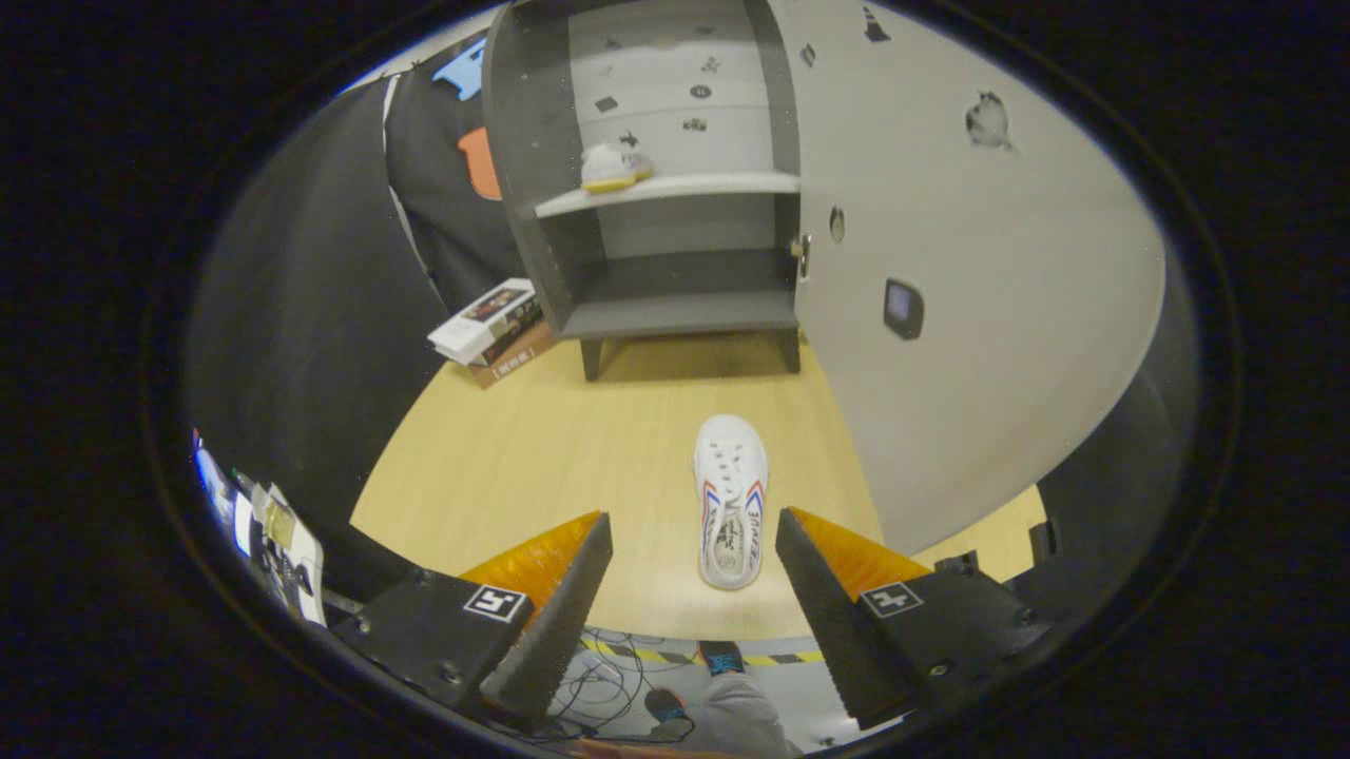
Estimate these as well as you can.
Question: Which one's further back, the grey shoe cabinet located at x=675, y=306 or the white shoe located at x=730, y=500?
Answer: the grey shoe cabinet

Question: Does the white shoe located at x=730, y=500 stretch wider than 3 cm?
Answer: yes

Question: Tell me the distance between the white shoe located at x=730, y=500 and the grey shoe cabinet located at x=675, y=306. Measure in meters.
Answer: 0.320 m

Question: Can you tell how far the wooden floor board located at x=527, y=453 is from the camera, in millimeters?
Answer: 474 mm

